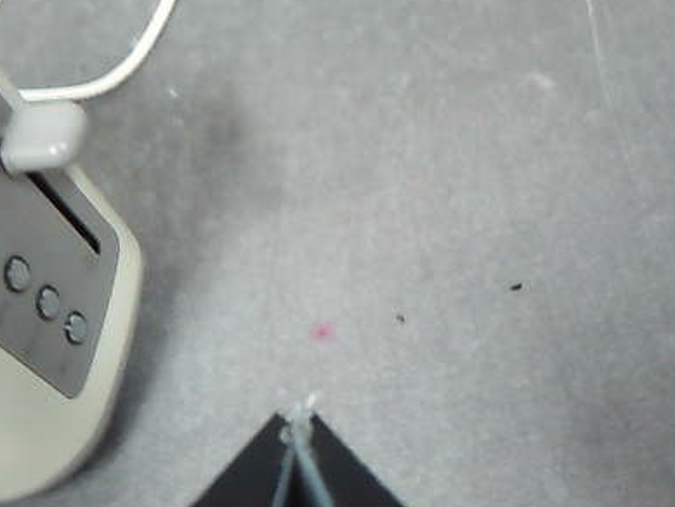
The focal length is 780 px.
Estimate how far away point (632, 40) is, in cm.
39.6
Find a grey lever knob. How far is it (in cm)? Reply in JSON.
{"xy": [44, 134], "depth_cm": 28.0}
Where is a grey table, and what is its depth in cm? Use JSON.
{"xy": [575, 174], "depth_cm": 36.4}
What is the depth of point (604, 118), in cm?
37.6
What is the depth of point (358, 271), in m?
0.371
